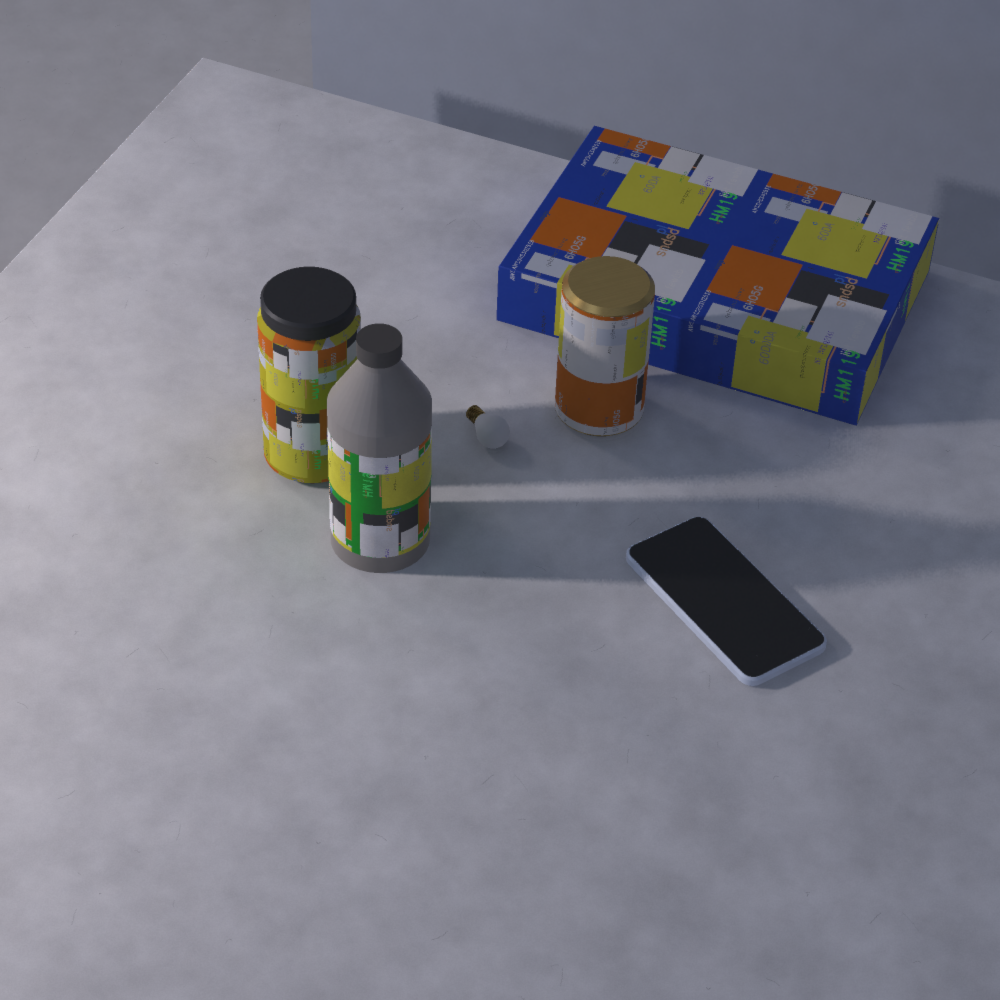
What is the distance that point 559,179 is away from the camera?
1.920m

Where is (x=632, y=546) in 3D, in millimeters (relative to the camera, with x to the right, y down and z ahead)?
(92, 32, 1695)

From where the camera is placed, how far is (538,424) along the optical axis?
179.4 cm

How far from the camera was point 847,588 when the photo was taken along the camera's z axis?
168.4 centimetres

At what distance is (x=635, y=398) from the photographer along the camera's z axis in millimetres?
1770

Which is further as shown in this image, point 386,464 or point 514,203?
point 514,203

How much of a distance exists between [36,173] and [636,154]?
1.492 meters

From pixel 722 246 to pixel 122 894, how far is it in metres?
0.704

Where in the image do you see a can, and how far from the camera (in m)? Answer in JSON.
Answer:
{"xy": [604, 345], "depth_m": 1.721}

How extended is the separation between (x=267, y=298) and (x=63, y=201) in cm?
161.9

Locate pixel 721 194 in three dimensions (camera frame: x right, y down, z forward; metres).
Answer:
(0.174, -0.239, 1.912)

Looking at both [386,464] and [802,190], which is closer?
[386,464]

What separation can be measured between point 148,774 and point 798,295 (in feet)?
2.032

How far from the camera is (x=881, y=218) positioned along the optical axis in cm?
189.6

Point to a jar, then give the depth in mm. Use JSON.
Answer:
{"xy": [303, 365], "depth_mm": 1657}

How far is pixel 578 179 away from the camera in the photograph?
1.921 meters

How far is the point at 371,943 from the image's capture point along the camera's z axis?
146.0 cm

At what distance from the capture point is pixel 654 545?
169.6 centimetres

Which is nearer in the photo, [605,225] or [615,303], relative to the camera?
[615,303]
